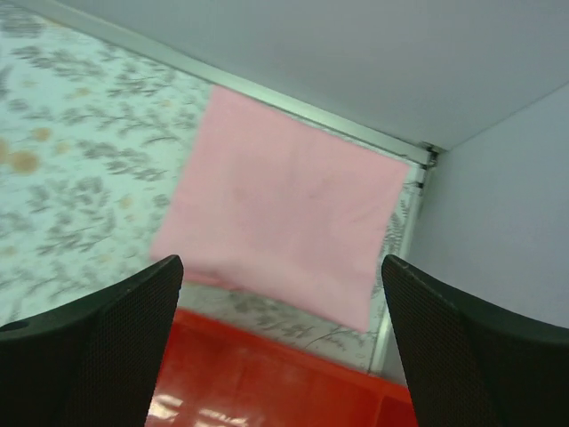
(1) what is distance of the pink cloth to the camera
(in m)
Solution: 0.397 m
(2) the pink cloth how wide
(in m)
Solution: 0.246 m
